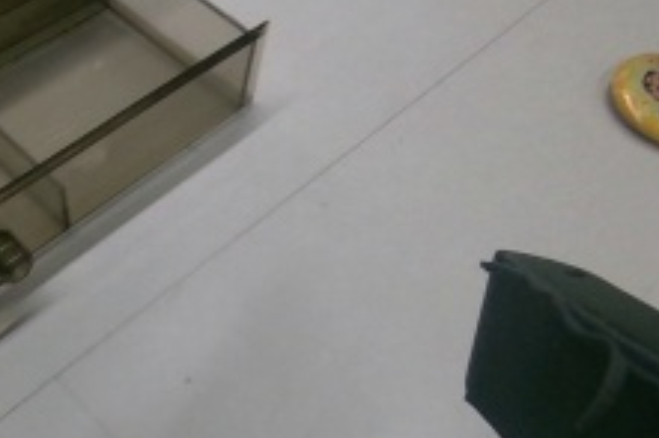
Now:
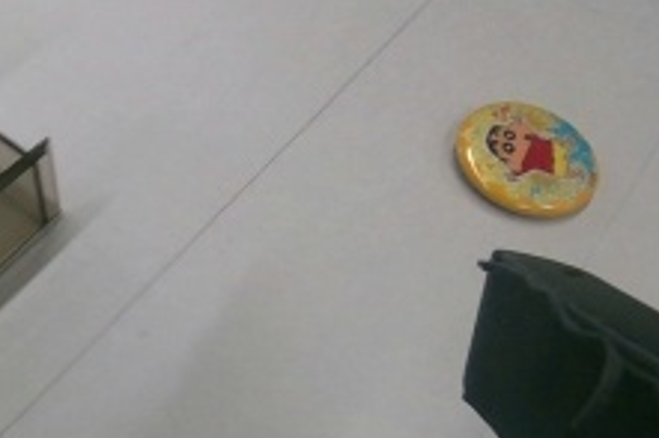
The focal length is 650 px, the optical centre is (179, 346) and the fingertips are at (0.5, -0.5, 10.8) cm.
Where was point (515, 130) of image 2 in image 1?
out of view
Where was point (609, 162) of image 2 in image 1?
out of view
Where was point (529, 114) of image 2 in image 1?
out of view
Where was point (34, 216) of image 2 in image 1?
[231, 99]
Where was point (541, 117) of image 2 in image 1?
out of view
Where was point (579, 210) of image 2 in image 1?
out of view
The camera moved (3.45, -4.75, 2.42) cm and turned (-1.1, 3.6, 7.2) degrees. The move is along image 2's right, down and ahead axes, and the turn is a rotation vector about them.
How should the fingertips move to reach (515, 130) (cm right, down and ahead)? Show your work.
In image 1: out of view, so can't triangulate
Depth by eye ≈ 19.9 cm
Right of the camera = (x − centre x) × depth / focal length = (515 − 179) × 19.9 / 650 = 10.3 cm
Down from the camera = (y − centre y) × depth / focal length = (130 − 346) × 19.9 / 650 = -6.6 cm
Offset = (right, down, depth) − fingertips = (10.3, -6.6, 19.9) − (0.5, -0.5, 10.8) = (9.8, -6.1, 9.1) cm
Between the fingers? no
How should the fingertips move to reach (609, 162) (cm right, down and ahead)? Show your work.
In image 1: out of view, so can't triangulate
Depth by eye ≈ 20.3 cm
Right of the camera ≈ 13.6 cm
Down from the camera ≈ -5.8 cm
Offset = (right, down, depth) − fingertips = (13.6, -5.8, 20.3) − (0.5, -0.5, 10.8) = (13.1, -5.3, 9.5) cm
Between the fingers? no
